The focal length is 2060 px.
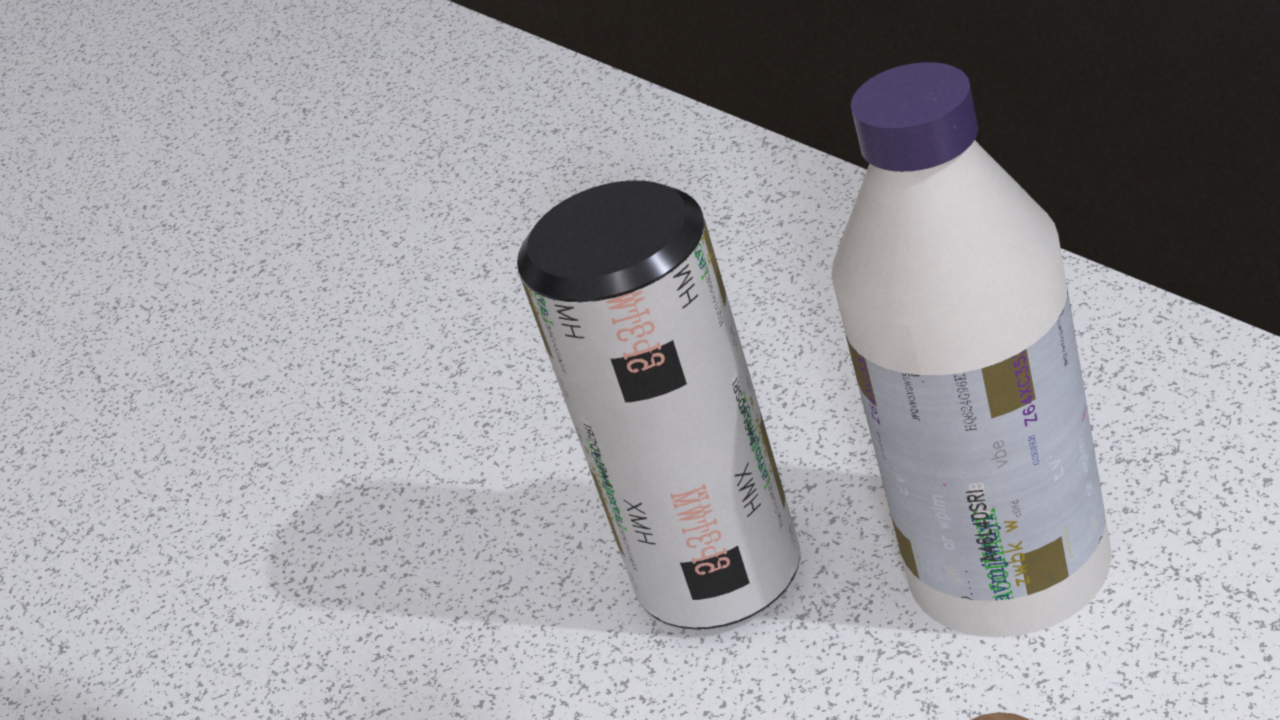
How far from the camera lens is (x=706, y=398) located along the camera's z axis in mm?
572

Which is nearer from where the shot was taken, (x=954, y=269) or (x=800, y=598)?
(x=954, y=269)

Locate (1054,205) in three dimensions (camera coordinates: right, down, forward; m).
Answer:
(0.180, -0.067, 0.897)

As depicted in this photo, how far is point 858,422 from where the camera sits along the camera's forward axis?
68.2cm

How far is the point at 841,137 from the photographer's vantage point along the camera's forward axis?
39.42 inches

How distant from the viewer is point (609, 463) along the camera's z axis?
0.586m

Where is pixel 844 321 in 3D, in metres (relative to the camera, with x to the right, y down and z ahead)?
(0.055, -0.010, 0.550)

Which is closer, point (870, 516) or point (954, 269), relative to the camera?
point (954, 269)

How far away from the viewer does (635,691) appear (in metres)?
0.612

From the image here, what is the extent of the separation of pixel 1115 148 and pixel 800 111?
21.3 centimetres

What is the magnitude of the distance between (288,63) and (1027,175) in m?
0.361

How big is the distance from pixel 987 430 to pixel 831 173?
0.903 feet

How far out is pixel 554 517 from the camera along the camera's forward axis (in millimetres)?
684

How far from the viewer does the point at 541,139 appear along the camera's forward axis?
2.893 ft

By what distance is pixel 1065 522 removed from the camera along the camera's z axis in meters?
0.571

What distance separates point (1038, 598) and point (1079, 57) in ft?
1.037

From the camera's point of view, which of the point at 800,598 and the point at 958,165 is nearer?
the point at 958,165
